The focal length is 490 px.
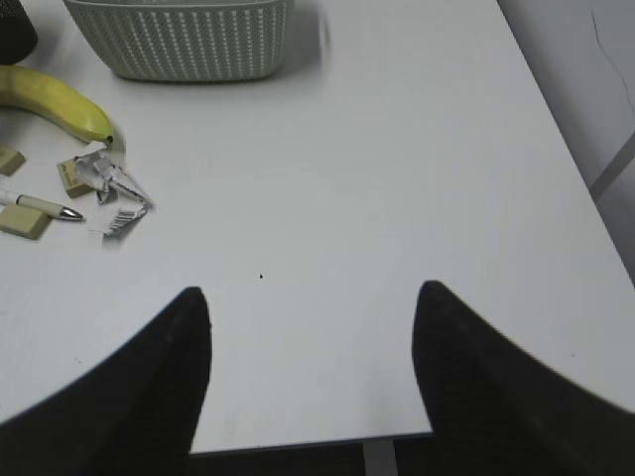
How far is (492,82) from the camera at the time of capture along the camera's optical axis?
48.4 cm

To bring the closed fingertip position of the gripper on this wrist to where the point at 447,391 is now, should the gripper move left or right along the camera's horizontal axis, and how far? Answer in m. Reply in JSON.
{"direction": "right", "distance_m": 0.027}

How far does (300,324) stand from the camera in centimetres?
34.5

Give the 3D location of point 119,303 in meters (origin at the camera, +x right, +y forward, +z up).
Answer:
(-0.145, 0.353, -0.060)

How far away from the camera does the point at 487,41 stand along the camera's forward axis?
0.520 m

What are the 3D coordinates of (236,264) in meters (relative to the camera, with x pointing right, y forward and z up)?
(-0.064, 0.371, -0.034)

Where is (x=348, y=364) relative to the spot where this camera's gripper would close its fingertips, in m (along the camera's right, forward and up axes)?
(0.021, 0.209, -0.072)

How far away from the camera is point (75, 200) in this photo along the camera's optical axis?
0.404m

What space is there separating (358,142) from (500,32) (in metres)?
0.225

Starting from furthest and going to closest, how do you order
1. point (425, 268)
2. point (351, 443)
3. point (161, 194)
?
1. point (161, 194)
2. point (425, 268)
3. point (351, 443)

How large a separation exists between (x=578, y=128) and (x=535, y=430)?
0.463m

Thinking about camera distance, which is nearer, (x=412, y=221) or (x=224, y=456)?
(x=224, y=456)

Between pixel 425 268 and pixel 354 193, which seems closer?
pixel 425 268

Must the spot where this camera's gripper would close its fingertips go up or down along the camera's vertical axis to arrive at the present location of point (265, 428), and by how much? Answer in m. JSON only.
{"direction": "down", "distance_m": 0.106}

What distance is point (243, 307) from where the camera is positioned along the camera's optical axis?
352 millimetres

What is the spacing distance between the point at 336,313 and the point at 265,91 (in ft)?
0.788

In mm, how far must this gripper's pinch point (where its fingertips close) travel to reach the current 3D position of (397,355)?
229

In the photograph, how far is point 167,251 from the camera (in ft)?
1.237

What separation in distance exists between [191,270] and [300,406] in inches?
5.06

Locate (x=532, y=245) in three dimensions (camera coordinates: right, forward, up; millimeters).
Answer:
(165, 382, -20)

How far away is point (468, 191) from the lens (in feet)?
1.345

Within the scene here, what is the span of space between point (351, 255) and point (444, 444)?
274mm

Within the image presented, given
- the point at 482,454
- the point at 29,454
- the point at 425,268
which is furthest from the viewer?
the point at 425,268

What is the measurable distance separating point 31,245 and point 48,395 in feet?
0.398

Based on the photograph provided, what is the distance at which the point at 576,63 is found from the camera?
456mm

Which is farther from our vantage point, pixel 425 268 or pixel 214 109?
pixel 214 109

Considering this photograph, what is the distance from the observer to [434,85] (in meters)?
0.482
